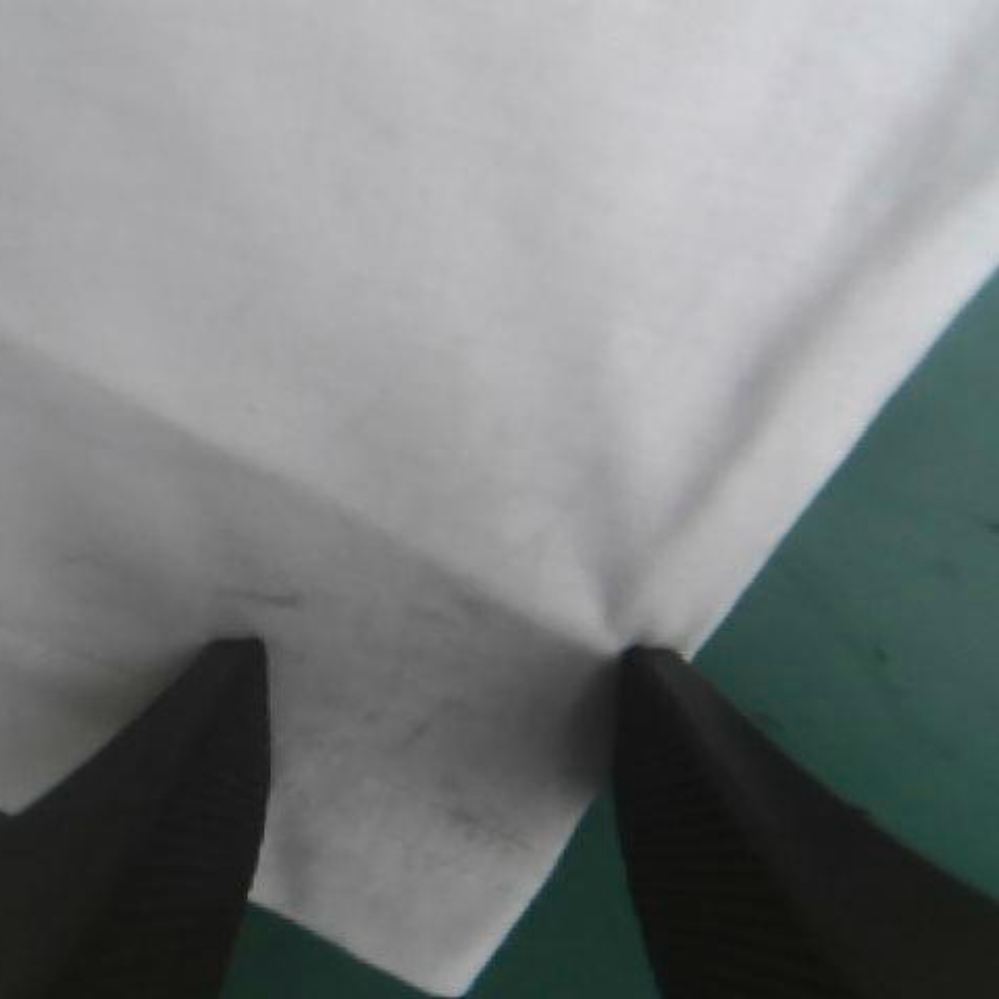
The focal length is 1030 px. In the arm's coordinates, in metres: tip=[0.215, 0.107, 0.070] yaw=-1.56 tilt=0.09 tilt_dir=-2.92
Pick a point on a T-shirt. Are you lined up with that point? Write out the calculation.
T-shirt: pixel (392, 313)
Spot straight below the gripper: (443, 721)
Error right in the image ~ -0.005 m
Error up in the image ~ 0.051 m
Image right, in the arm's axes = (cos(yaw), sin(yaw)) = (cos(-1.56), sin(-1.56)) = (0.011, -1.000)
Image up, in the arm's axes = (-sin(yaw), cos(yaw)) = (1.000, 0.011)
Move = error right * image right + error up * image up = -0.005 * (0.011, -1.000) + 0.051 * (1.000, 0.011) = (0.051, 0.006) m
Goal = tip + move = (0.215, 0.107) + (0.051, 0.006) = (0.266, 0.113) m
Distance to move = sqrt(0.051**2 + 0.006**2) = 0.051 m
Lined up (within 0.02 m)? 0.051 >= 0.02, so no
